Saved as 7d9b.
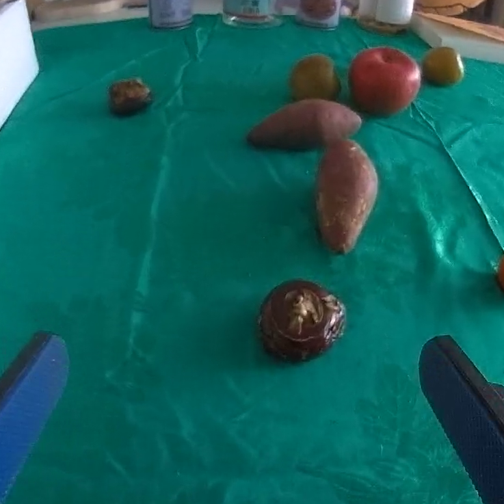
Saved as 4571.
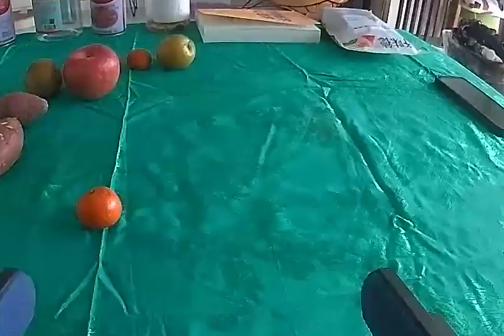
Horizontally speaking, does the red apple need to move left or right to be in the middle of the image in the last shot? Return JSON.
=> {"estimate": "right"}
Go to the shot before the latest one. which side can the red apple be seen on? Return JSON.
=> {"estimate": "right"}
